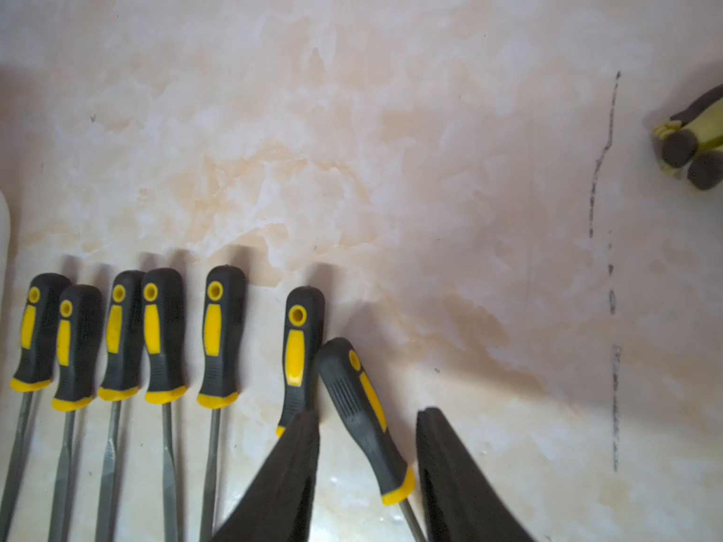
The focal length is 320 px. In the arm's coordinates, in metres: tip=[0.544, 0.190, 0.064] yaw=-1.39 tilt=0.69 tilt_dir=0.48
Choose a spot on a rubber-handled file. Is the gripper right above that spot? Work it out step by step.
Rubber-handled file: pixel (349, 378)
Going straight down, the gripper lands at: (386, 404)
Gap right in the picture: about -0.013 m
Gap up in the picture: about 0.011 m
Picture right, in the arm's axes = (cos(yaw), sin(yaw)) = (cos(-1.39), sin(-1.39)) = (0.180, -0.984)
Picture up, in the arm's axes = (-sin(yaw), cos(yaw)) = (0.984, 0.180)
Move = gap right * picture right + gap up * picture up = -0.013 * (0.180, -0.984) + 0.011 * (0.984, 0.180) = (0.008, 0.015) m
Goal = tip + move = (0.544, 0.190) + (0.008, 0.015) = (0.552, 0.205) m
Length of the move = sqrt(0.008^2 + 0.015^2) = 0.017 m
Lined up (within 0.02 m)? 0.017 < 0.02, so yes
